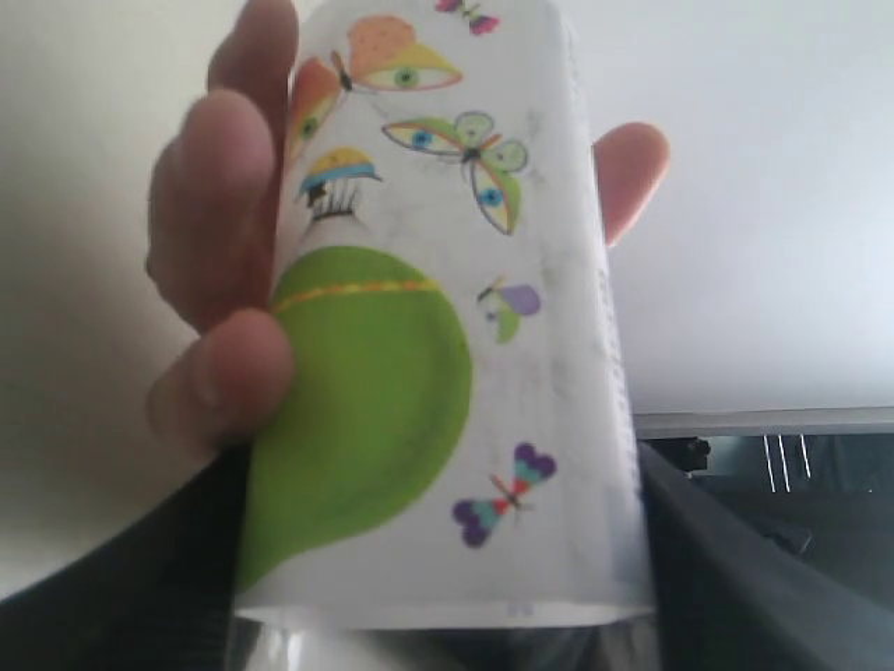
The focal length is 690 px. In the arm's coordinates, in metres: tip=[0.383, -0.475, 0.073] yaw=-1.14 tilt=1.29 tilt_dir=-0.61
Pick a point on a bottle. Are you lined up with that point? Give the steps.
Bottle: at (435, 351)
Where the gripper would land if it went straight down: (36, 472)
Error right in the picture ~ -0.035 m, after correcting for the viewing angle (in raw pixels, the point is right of the landing spot)
Error up in the picture ~ 0.020 m
Picture right, in the arm's axes = (cos(yaw), sin(yaw)) = (cos(-1.14), sin(-1.14)) = (0.418, -0.909)
Picture up, in the arm's axes = (-sin(yaw), cos(yaw)) = (0.909, 0.418)
Move = error right * picture right + error up * picture up = -0.035 * (0.418, -0.909) + 0.020 * (0.909, 0.418) = (0.004, 0.040) m
New position = tip + move = (0.383, -0.475) + (0.004, 0.040) = (0.387, -0.435) m
Length of the move = sqrt(0.004**2 + 0.040**2) = 0.040 m
Lined up (within 0.02 m)? 0.040 >= 0.02, so no
